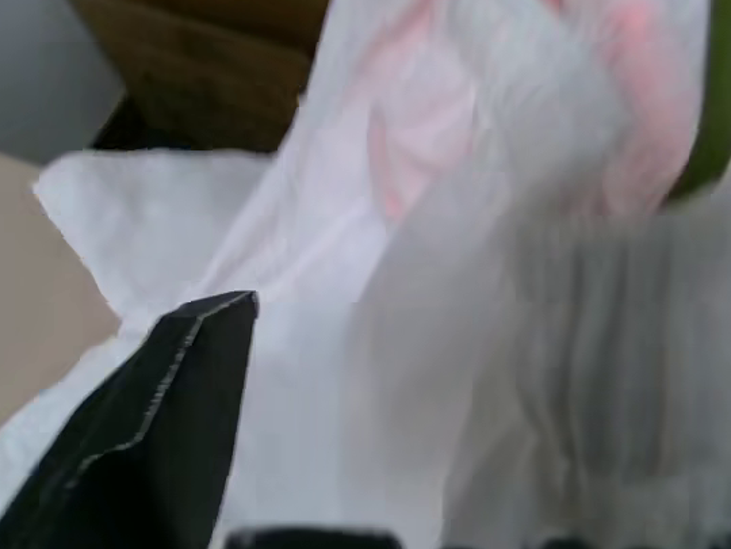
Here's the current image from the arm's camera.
### Find the distance between pixel (95, 251) and the camera. Give it in cm. Reply in plain English.
Close to 31 centimetres.

### From where this photo was taken, how far away is pixel (122, 396) (cm)? Reply in plain English.
It's roughly 7 centimetres from the lens.

### Camera-to-pixel (96, 292) range (cm)? Reply in plain English.
The depth is 30 centimetres.

